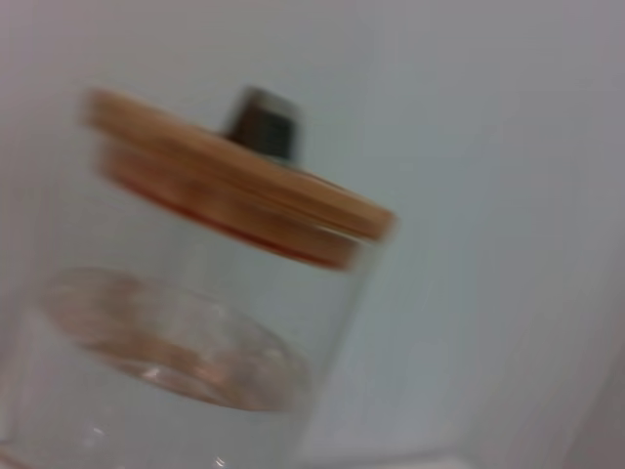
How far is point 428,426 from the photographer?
76.3 centimetres

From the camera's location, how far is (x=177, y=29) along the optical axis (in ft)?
1.223

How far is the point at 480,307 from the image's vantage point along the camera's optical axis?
2.386ft

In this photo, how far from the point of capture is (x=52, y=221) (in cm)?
37.1

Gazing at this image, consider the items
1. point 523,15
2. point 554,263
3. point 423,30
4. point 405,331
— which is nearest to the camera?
point 423,30

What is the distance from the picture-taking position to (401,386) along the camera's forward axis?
2.274 feet

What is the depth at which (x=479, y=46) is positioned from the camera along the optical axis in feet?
1.758

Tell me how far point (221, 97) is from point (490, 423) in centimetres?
67.0

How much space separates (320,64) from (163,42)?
12.5 cm

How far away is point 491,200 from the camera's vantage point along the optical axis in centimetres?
65.4

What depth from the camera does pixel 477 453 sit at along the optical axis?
0.877m

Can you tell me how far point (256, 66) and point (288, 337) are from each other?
25.5 cm

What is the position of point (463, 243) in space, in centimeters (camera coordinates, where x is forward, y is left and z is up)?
(65.5, -17.3, -0.7)

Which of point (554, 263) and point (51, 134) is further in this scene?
point (554, 263)

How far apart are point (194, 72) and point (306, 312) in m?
0.253

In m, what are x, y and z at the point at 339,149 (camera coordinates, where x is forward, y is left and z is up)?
(0.491, -0.027, 0.072)

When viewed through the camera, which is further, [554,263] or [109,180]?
[554,263]

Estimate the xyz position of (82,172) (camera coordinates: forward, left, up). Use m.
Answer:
(0.371, 0.138, 0.040)

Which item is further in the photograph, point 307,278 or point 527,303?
point 527,303

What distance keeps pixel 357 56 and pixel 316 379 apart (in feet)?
1.049

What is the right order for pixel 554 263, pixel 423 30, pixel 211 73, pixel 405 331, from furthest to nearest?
pixel 554 263
pixel 405 331
pixel 423 30
pixel 211 73

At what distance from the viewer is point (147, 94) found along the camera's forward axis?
1.238 ft

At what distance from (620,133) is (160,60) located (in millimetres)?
622
